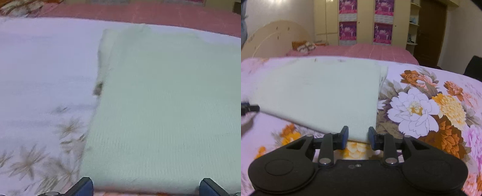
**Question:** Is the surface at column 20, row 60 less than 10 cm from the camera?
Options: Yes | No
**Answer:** No

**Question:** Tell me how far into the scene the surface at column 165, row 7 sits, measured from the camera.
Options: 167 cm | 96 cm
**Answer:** 167 cm

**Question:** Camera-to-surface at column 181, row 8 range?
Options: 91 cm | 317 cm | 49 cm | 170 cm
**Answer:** 170 cm

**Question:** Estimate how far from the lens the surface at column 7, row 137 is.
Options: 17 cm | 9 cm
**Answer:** 17 cm

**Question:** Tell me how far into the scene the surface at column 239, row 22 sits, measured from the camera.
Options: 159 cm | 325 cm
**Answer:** 159 cm

